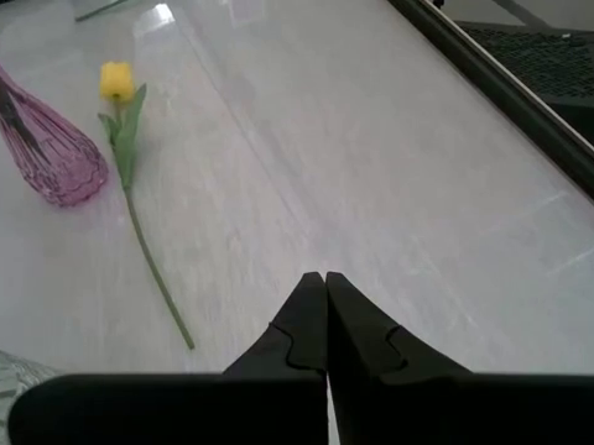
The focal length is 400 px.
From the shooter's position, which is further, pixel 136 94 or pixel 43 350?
pixel 136 94

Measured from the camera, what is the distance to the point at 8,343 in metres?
0.313

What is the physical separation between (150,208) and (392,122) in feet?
0.855

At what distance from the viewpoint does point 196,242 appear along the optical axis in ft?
1.168

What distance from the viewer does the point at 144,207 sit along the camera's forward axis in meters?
0.378

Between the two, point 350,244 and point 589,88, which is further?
point 589,88

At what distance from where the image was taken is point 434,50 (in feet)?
1.583

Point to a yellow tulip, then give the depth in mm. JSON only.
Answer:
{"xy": [118, 82], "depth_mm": 428}

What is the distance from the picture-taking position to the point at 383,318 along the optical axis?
0.079 m

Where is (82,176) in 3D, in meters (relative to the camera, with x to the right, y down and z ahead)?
(-0.201, -0.043, 0.368)

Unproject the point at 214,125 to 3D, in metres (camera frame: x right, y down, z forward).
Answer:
(-0.089, -0.105, 0.431)

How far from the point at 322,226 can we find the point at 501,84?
0.256 m

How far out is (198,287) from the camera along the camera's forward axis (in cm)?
33.3

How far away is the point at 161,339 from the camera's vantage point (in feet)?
1.021

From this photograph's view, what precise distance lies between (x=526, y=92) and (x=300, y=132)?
0.238 metres

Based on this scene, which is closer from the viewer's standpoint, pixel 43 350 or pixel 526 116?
pixel 43 350

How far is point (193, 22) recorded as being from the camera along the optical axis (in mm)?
533

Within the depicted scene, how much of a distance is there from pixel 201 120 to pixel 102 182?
0.401ft
